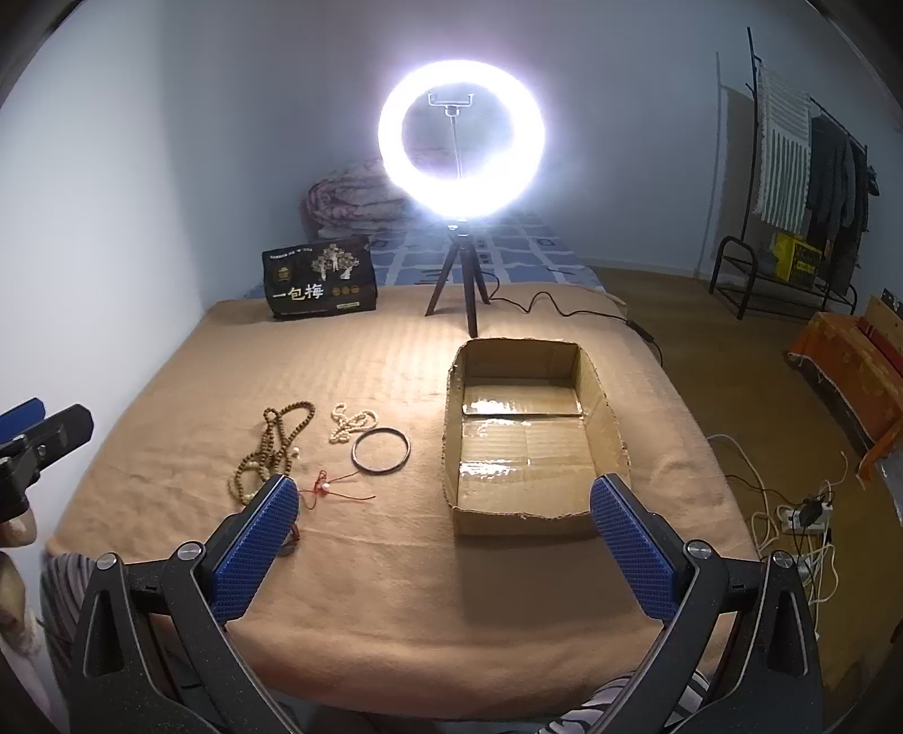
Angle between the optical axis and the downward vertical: 54 deg
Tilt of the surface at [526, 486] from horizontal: 1 deg
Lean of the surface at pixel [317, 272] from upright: 15 deg
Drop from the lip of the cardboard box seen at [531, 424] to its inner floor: 5.6cm
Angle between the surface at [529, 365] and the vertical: 9 deg
